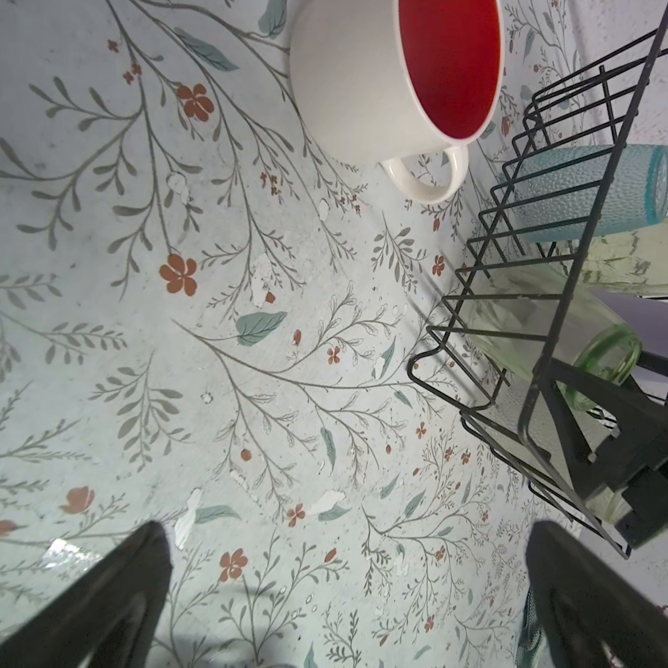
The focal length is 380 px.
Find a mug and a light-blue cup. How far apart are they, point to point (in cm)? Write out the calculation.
Mug: at (394, 60), depth: about 15.1 cm
Light-blue cup: at (638, 198), depth: about 27.6 cm
Gap across the image: about 19.3 cm
Depth gap = 27.6 - 15.1 = 12.5 cm
Total distance = sqrt(gap across the image^2 + depth gap^2) = sqrt(19.3^2 + 12.5^2) = 23.0 cm
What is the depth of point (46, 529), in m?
0.163
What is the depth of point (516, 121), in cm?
36.5
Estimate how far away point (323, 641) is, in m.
0.291
